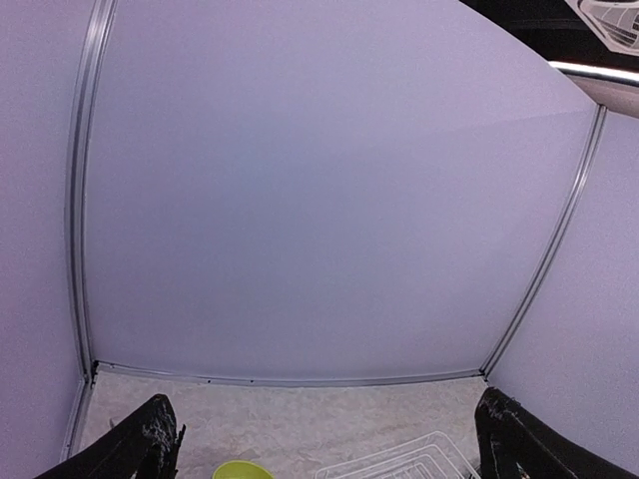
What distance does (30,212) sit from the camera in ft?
1.148

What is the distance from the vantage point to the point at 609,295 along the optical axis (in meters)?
0.715

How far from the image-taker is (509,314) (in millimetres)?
993

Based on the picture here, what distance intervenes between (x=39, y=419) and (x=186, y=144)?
51.7 cm

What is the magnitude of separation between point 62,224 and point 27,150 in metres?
0.207

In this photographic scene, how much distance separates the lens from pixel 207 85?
1.668 feet

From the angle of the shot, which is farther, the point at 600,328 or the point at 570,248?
the point at 570,248

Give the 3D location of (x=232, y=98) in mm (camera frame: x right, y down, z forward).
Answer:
(-143, -230, 529)

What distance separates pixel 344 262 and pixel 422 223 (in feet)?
0.624

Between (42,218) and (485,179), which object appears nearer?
(42,218)

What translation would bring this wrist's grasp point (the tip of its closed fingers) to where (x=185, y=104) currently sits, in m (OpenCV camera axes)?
(-0.219, -0.269, 0.417)

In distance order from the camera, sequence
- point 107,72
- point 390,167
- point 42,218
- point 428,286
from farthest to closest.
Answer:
point 428,286
point 390,167
point 107,72
point 42,218

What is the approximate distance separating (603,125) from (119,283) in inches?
51.27

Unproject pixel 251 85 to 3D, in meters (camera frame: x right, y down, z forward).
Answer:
(-0.113, -0.251, 0.528)

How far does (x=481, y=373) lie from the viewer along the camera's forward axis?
1077 millimetres

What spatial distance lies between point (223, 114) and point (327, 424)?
2.190 feet

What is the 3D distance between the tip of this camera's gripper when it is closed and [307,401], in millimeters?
752

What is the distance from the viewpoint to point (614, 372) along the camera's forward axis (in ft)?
2.126

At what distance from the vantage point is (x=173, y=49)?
0.466 meters

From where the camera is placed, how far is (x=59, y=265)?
0.488m

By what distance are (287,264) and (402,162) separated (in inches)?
11.96

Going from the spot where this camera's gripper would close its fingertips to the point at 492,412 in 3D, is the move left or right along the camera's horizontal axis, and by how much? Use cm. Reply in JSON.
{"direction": "right", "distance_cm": 4.7}

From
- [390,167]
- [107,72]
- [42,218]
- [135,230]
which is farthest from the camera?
[390,167]

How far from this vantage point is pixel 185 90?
50.1cm

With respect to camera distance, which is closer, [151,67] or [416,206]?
[151,67]

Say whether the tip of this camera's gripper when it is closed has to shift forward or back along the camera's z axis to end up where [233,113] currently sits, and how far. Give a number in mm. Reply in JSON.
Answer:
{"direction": "forward", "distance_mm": 446}

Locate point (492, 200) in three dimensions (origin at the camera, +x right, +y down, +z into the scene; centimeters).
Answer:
(41.1, -9.6, 77.2)
